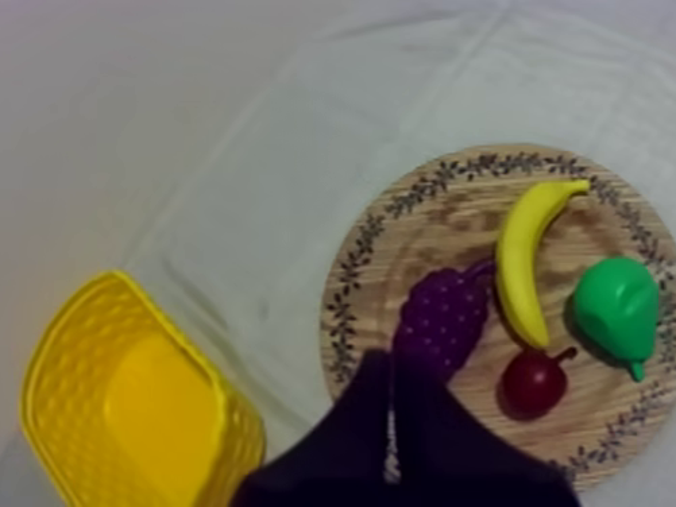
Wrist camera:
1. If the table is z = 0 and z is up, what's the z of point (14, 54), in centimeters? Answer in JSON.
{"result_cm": 26.9}
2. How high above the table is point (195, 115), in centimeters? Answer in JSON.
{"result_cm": 5.3}
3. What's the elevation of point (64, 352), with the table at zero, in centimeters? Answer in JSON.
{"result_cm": 8.4}
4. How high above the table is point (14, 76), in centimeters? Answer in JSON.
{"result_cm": 25.5}
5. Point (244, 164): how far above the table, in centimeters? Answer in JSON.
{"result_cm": 0.0}
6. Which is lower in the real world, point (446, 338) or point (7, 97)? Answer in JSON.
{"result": "point (446, 338)"}
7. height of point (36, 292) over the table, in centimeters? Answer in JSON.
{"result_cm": 8.6}
